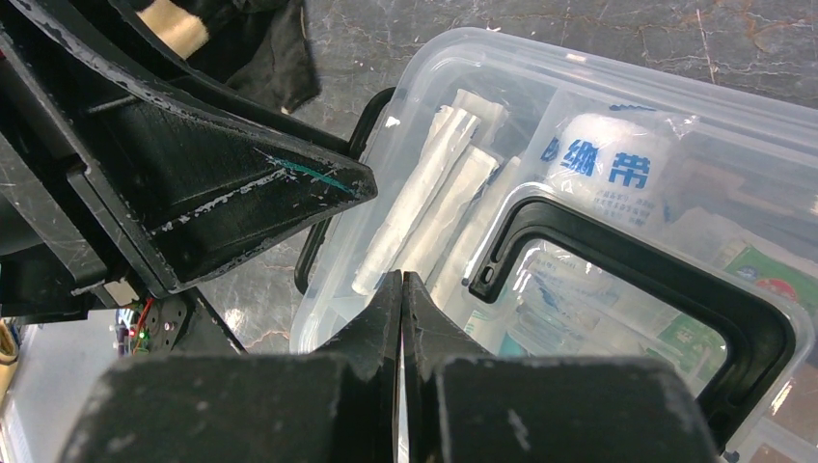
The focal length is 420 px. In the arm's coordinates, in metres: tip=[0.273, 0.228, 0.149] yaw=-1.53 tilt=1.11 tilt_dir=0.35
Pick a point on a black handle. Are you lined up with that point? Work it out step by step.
Black handle: pixel (750, 323)
Going straight down, the gripper lands at: (416, 280)
Gap right in the image ≈ 0.098 m
Gap up in the image ≈ -0.013 m
Image right, in the arm's axes = (cos(yaw), sin(yaw)) = (cos(-1.53), sin(-1.53)) = (0.041, -0.999)
Image up, in the arm's axes = (-sin(yaw), cos(yaw)) = (0.999, 0.041)
Move = gap right × image right + gap up × image up = 0.098 × (0.041, -0.999) + (-0.013) × (0.999, 0.041) = (-0.009, -0.098) m
Goal = tip + move = (0.273, 0.228) + (-0.009, -0.098) = (0.264, 0.130) m
Length of the move = √((-0.009)² + (-0.098)²) = 0.098 m
Lined up (within 0.02 m)? 0.098 ≥ 0.02, so no
